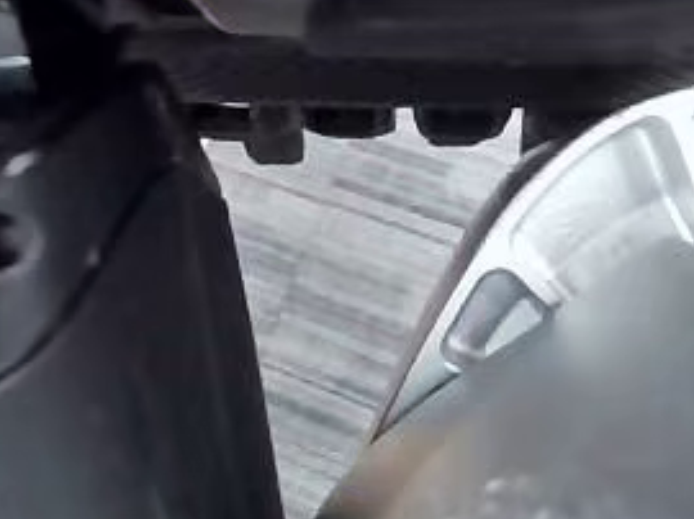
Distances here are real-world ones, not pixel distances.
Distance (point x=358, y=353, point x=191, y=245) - 22.4 inches
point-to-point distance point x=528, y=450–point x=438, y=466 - 0.5 inches
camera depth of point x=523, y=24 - 2.4 inches
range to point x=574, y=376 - 2.5 inches
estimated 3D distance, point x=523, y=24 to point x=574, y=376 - 1.1 inches
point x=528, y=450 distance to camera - 2.4 inches
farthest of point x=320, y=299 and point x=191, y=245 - Point x=320, y=299
